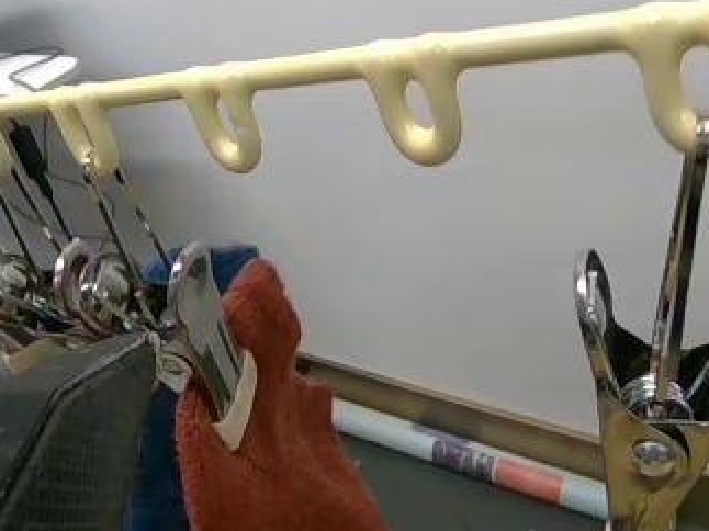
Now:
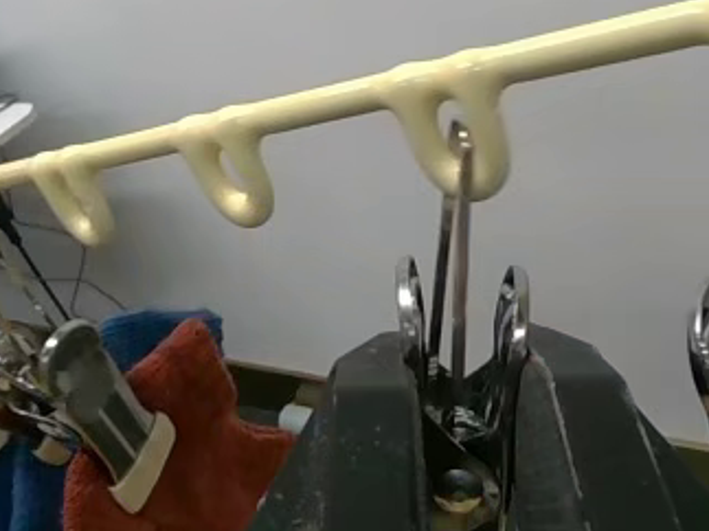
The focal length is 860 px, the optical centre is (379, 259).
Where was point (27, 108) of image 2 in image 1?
[71, 62]
